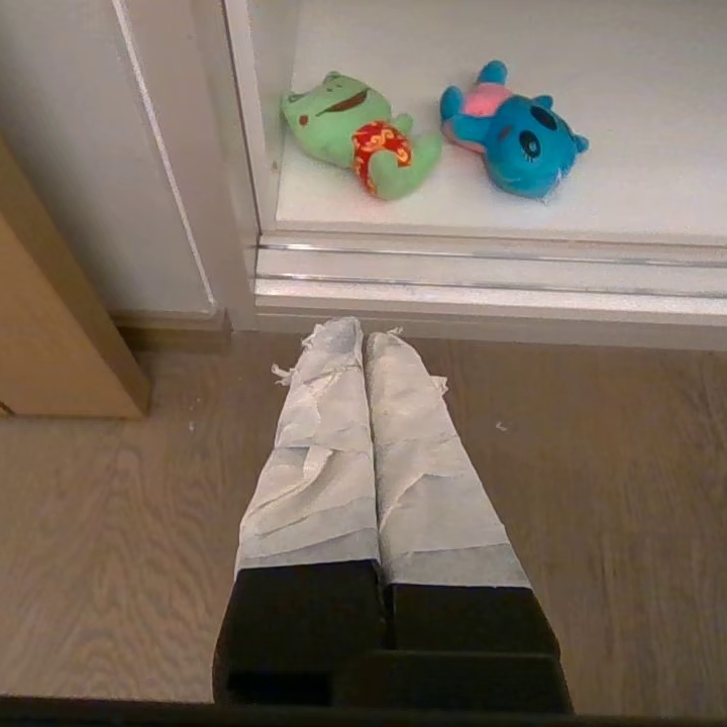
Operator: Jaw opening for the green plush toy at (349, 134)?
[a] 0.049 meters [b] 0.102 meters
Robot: [b] 0.102 meters
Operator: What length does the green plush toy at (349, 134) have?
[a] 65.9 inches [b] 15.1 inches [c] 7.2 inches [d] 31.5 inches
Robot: [c] 7.2 inches
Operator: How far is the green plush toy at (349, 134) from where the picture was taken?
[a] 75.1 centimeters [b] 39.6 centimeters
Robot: [a] 75.1 centimeters
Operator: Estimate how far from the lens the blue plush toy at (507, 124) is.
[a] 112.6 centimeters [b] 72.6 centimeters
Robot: [b] 72.6 centimeters
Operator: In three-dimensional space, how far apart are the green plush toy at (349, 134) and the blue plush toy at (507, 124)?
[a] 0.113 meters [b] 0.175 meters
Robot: [b] 0.175 meters
